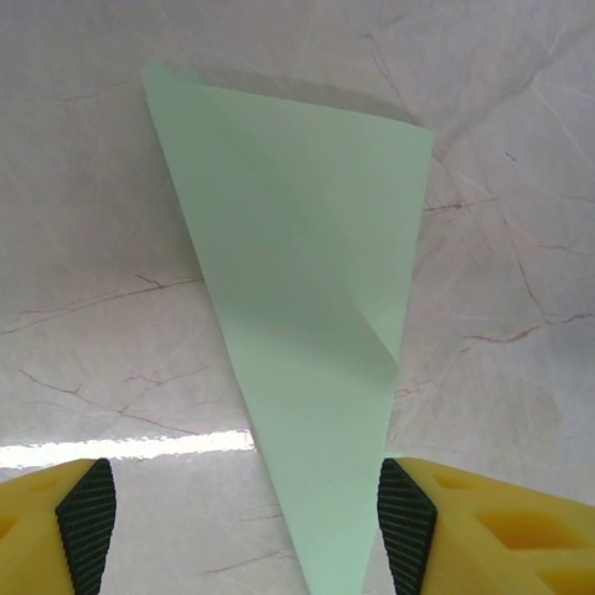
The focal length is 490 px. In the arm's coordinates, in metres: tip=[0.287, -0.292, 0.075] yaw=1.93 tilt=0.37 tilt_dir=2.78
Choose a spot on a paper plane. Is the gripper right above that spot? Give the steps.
Paper plane: pixel (304, 311)
Going straight down, the gripper lands at: (196, 382)
Offset right in the picture ≈ 0.034 m
Offset up in the picture ≈ 0.020 m
Picture right, in the arm's axes = (cos(yaw), sin(yaw)) = (cos(1.93), sin(1.93)) = (-0.352, 0.936)
Picture up, in the arm's axes = (-sin(yaw), cos(yaw)) = (-0.936, -0.352)
Move = offset right * picture right + offset up * picture up = 0.034 * (-0.352, 0.936) + 0.020 * (-0.936, -0.352) = (-0.031, 0.025) m
New position = tip + move = (0.287, -0.292) + (-0.031, 0.025) = (0.256, -0.267) m
Length of the move = sqrt((-0.031)^2 + 0.025^2) = 0.040 m
Lined up (within 0.02 m)? 0.040 >= 0.02, so no
